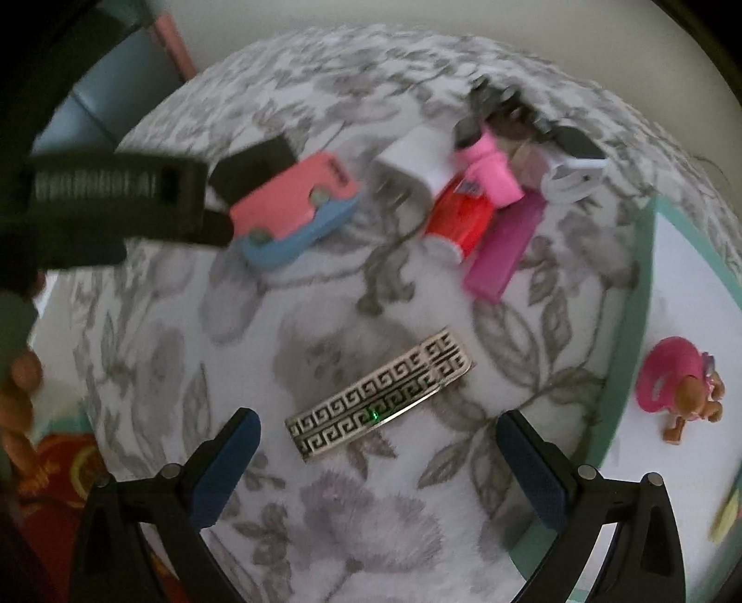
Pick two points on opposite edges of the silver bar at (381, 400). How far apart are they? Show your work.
Actual size ~ 2.1 cm
Edges: (367, 375), (392, 418)
Apparent size = sqrt((392 - 367)**2 + (418 - 375)**2) = 50 px
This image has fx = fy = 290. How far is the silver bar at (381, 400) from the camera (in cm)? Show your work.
Distance = focal length * actual size / apparent size = 290 * 2.1 / 50 = 12.2 cm
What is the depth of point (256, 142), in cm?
19.8
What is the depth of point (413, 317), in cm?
13.2
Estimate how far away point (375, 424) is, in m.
0.112
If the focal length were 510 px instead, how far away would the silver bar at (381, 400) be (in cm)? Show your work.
Distance = focal length * actual size / apparent size = 510 * 2.1 / 50 = 21.4 cm
